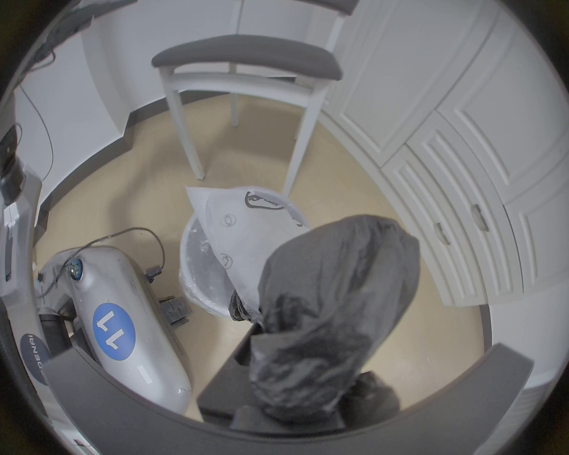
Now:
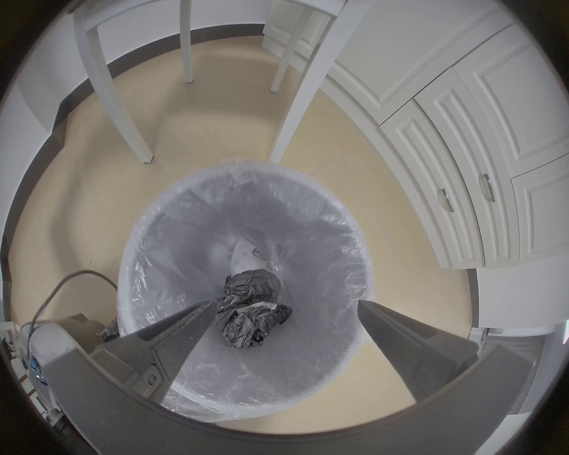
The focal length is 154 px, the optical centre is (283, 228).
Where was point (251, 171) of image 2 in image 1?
[256, 190]
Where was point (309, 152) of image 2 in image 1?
[315, 188]
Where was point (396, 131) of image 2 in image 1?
[394, 172]
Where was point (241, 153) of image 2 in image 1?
[265, 184]
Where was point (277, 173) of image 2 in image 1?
[268, 192]
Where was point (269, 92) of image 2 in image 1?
[292, 139]
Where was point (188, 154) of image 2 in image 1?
[228, 179]
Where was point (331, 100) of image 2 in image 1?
[344, 147]
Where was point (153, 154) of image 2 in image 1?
[205, 174]
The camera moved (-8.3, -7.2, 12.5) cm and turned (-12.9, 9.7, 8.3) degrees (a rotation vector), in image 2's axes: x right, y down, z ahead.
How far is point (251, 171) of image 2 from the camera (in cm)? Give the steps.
In image 1: (256, 190)
Lens distortion: small
Without the rotation = (256, 190) rotated by (12.9, -9.7, -8.3) degrees = (216, 154)
Parallax in x = 216 - 251 = -35 px
Pixels from centre = 216 - 283 = -67 px
Depth = (focal length * move right - pixels from centre * move ahead) / parallax = (154 * (-8.3) - (-67) * 12.5) / (-35) = (-1278.2 - (-837.5)) / (-35) = -440.7 / (-35) = 12.6 cm
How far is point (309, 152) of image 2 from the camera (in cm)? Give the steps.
In image 1: (315, 188)
Lens distortion: small
Without the rotation = (315, 188) rotated by (12.9, -9.7, -8.3) degrees = (281, 146)
Parallax in x = 281 - 309 = -28 px
Pixels from centre = 281 - 283 = -2 px
Depth = (focal length * move right - pixels from centre * move ahead) / parallax = (154 * (-8.3) - (-2) * 12.5) / (-28) = (-1278.2 - (-25)) / (-28) = -1253.2 / (-28) = 44.8 cm
